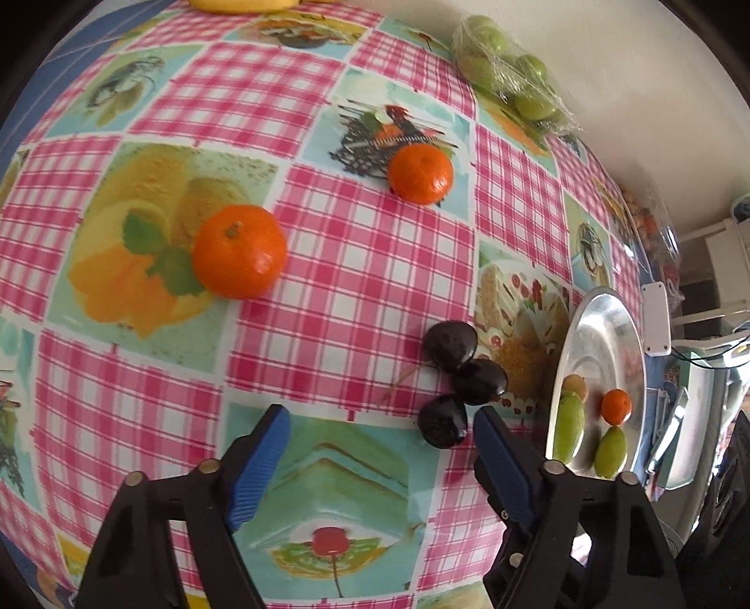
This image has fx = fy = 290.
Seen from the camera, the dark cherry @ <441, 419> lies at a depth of 13 centimetres.
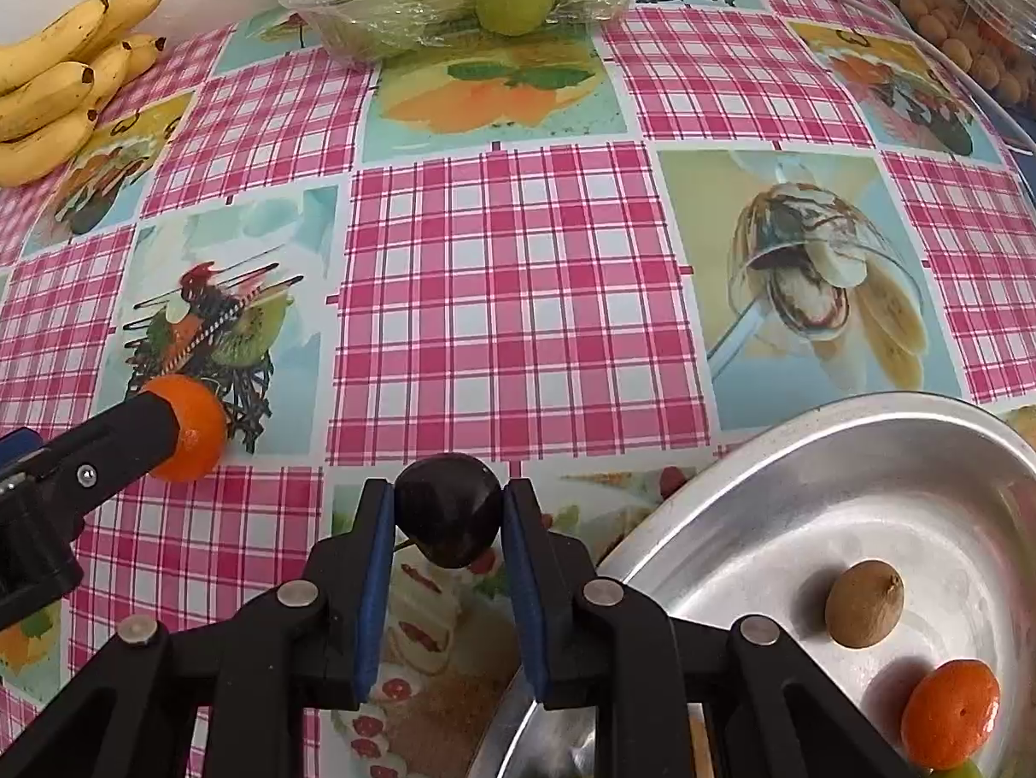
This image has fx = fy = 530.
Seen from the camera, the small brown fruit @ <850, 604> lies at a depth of 10 centimetres.
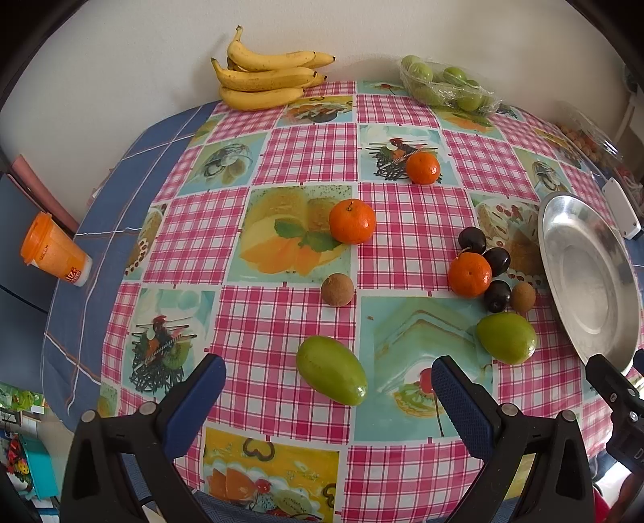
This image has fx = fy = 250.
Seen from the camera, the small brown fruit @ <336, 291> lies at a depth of 18 centimetres.
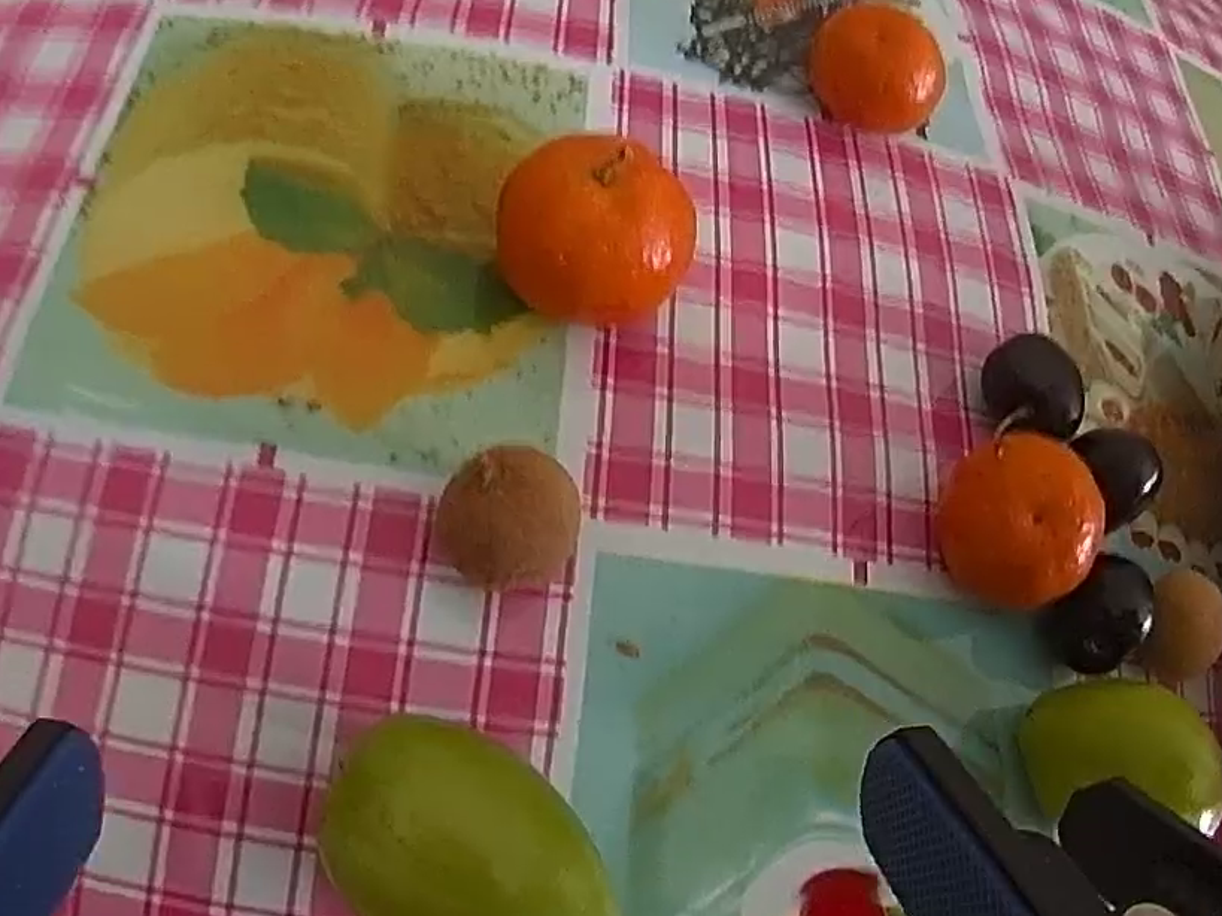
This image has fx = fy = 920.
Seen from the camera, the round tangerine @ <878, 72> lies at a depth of 20 centimetres.
